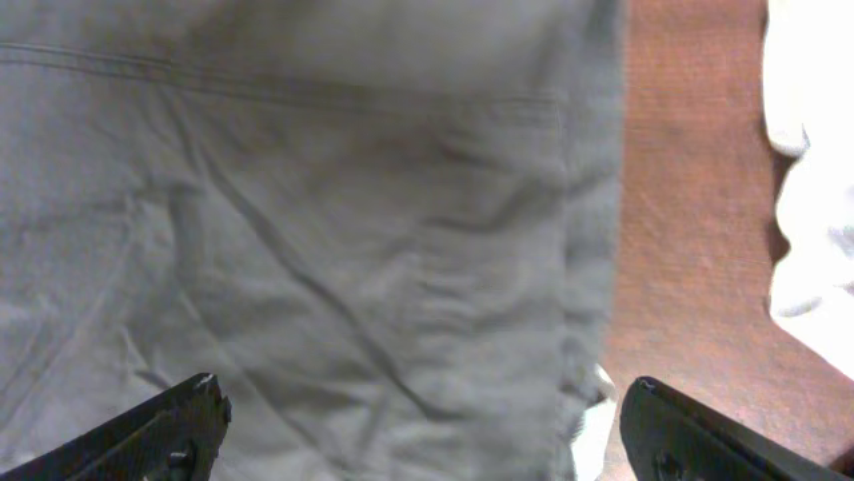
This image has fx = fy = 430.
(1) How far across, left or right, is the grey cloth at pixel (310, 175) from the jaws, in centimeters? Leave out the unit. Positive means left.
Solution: +5.6
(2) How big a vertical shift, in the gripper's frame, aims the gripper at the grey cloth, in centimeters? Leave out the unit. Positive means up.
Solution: +1.1
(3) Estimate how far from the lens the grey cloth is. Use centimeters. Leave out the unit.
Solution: 21.1
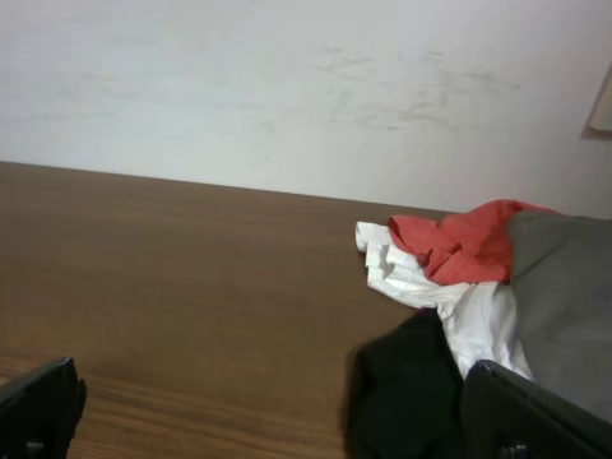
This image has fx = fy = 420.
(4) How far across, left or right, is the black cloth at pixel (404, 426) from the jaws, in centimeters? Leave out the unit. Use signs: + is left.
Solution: -8.5
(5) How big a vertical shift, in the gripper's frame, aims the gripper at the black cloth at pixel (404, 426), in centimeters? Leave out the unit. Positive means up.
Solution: -15.4
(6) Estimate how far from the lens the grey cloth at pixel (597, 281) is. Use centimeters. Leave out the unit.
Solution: 36.7
